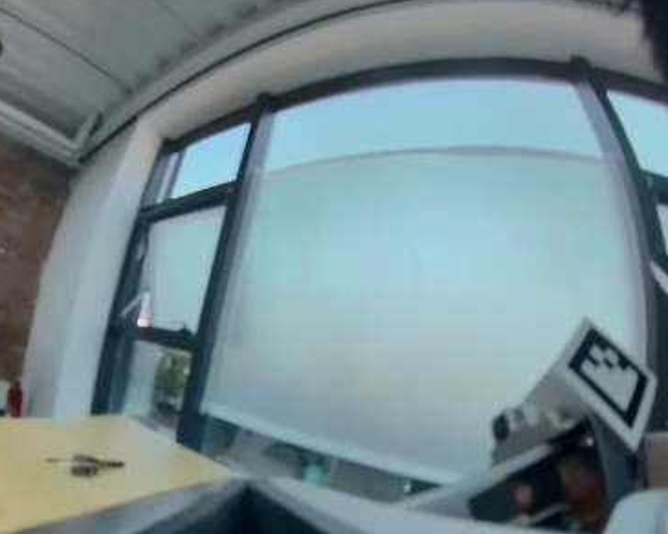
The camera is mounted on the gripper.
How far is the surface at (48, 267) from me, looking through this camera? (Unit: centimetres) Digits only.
171
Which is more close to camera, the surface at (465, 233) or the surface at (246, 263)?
surface at (465, 233)
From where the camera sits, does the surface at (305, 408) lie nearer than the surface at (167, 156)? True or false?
True
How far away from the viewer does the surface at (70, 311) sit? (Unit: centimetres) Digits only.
122
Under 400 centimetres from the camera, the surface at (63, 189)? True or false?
True
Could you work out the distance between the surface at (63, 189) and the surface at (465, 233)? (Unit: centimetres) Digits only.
333
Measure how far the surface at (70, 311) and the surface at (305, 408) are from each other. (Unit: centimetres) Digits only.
160
